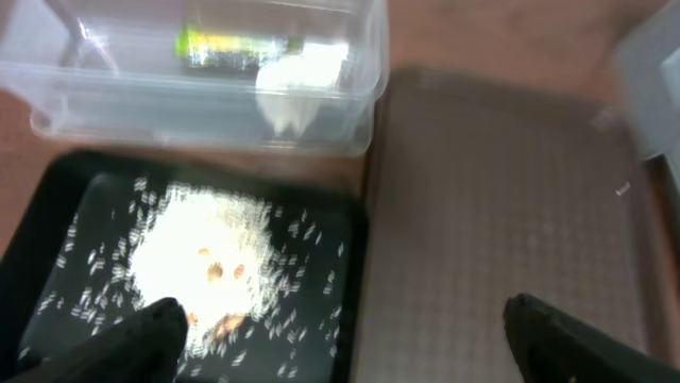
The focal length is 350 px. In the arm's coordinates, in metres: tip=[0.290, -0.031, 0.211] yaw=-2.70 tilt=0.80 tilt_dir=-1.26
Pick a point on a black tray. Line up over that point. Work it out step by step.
Black tray: at (44, 230)
Where the gripper would land: (309, 313)
Gap right in the image ≈ -0.222 m
Gap up in the image ≈ 0.063 m
Image right, in the arm's axes = (cos(yaw), sin(yaw)) = (cos(-2.70), sin(-2.70)) = (-0.904, -0.427)
Image up, in the arm's axes = (-sin(yaw), cos(yaw)) = (0.427, -0.904)
Move = gap right × image right + gap up × image up = -0.222 × (-0.904, -0.427) + 0.063 × (0.427, -0.904) = (0.228, 0.038) m
Goal = tip + move = (0.290, -0.031) + (0.228, 0.038) = (0.518, 0.007) m
Length of the move = √(0.228² + 0.038²) = 0.231 m
Lined up before the move (within 0.02 m)? 0.231 ≥ 0.02, so no
